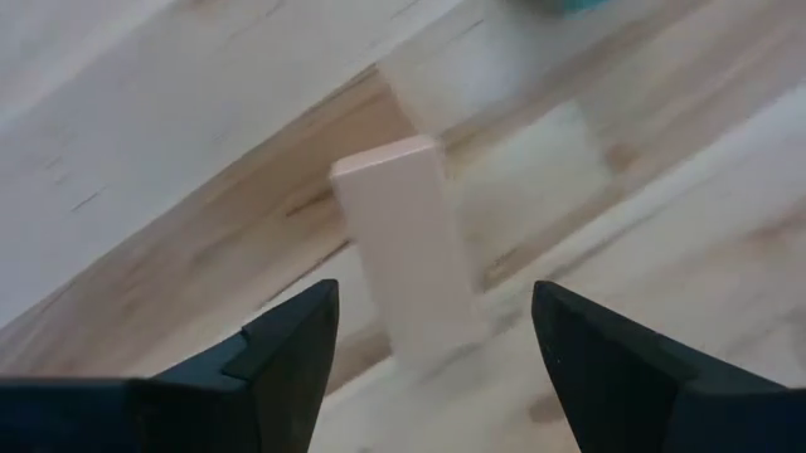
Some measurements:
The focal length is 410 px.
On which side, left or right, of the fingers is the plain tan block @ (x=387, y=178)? left
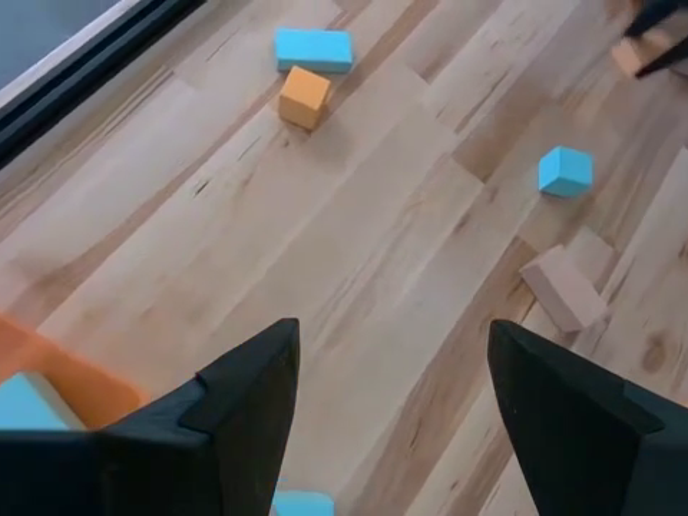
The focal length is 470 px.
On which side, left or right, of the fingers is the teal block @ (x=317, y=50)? left
